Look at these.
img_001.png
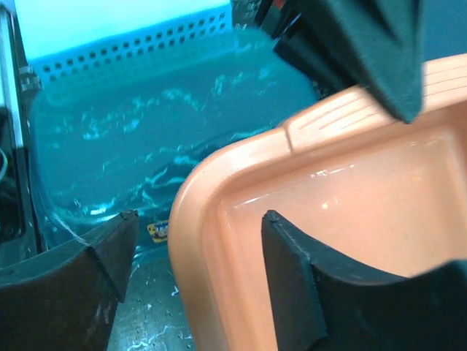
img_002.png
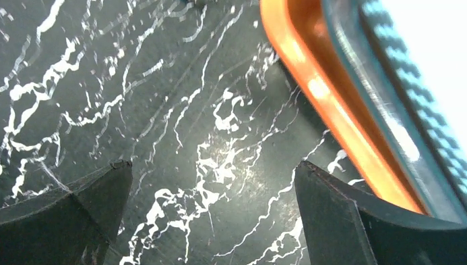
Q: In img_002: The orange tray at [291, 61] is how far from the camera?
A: 18.2 cm
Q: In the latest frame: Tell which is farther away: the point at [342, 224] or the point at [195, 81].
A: the point at [195, 81]
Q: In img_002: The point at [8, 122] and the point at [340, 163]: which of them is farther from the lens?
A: the point at [8, 122]
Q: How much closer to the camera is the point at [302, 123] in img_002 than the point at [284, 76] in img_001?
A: 17.7 cm
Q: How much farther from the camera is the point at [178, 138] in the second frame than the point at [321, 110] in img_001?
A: 15.9 cm
